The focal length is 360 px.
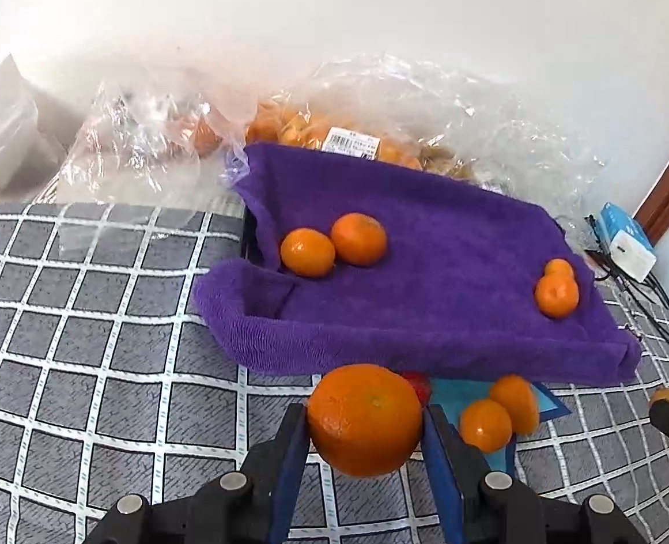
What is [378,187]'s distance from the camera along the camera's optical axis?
33.5 cm

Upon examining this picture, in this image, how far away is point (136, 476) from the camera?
0.431 feet

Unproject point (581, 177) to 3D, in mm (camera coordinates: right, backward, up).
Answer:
(343, -404, 149)

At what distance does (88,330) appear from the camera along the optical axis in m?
0.179

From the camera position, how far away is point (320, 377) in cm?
19.6

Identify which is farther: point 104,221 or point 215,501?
point 104,221

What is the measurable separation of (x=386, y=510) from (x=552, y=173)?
1.551ft

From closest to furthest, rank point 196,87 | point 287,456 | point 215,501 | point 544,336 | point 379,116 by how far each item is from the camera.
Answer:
point 215,501 < point 287,456 < point 544,336 < point 196,87 < point 379,116

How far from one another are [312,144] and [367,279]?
19.6 cm

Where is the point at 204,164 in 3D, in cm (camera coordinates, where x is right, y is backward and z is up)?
(-11.1, -28.2, 9.5)

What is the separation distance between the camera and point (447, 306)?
0.255 meters

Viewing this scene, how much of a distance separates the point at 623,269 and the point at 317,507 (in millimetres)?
566

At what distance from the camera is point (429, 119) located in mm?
404

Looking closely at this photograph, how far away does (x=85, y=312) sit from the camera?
0.614ft

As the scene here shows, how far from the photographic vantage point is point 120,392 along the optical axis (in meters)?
0.159

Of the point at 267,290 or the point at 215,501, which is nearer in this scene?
the point at 215,501

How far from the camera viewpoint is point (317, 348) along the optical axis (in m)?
0.175

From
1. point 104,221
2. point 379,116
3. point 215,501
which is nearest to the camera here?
point 215,501

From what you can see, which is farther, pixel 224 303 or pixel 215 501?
pixel 224 303

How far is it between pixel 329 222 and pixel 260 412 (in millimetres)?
169

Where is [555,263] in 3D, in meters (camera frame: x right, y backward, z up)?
(0.221, -0.309, 0.016)

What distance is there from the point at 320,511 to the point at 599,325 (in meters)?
0.296

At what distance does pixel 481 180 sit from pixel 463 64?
0.176m
